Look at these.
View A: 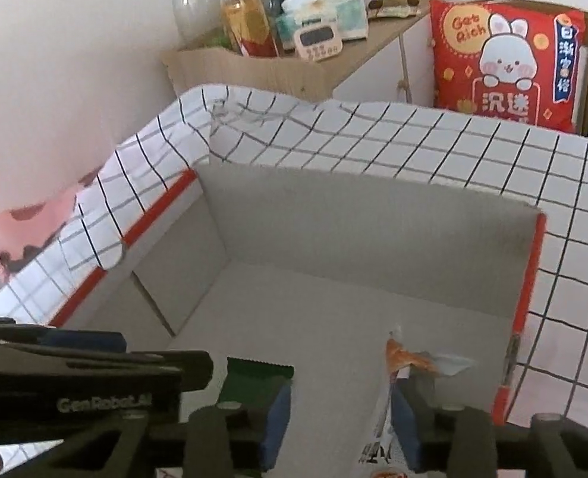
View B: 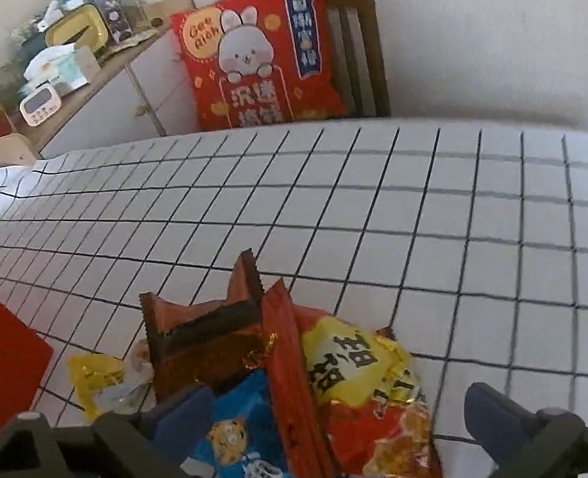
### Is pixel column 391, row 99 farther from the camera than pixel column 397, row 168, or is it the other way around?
pixel column 391, row 99

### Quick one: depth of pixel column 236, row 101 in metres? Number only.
0.962

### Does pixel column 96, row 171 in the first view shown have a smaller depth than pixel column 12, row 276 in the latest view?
no

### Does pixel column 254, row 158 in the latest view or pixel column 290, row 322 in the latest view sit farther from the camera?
pixel column 254, row 158 in the latest view

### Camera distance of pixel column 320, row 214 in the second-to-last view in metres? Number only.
0.328

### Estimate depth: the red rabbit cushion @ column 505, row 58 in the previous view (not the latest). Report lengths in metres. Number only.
0.819

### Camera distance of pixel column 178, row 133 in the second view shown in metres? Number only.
0.991

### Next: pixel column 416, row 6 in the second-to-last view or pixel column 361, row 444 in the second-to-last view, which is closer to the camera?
pixel column 361, row 444 in the second-to-last view

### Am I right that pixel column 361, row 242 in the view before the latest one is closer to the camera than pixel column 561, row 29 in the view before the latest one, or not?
yes

